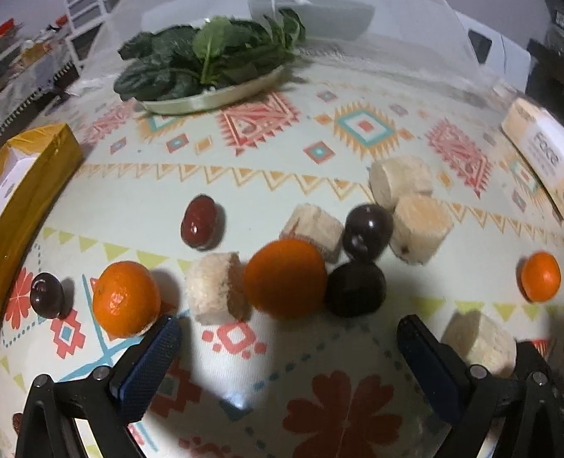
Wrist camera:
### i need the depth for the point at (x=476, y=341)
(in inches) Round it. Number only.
3

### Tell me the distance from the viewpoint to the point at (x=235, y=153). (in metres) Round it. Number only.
0.17

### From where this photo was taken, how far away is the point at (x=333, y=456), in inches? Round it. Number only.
3

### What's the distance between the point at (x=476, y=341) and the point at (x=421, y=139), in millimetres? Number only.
172

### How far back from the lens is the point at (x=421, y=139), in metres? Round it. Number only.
0.19

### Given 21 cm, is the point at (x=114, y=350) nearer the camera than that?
yes

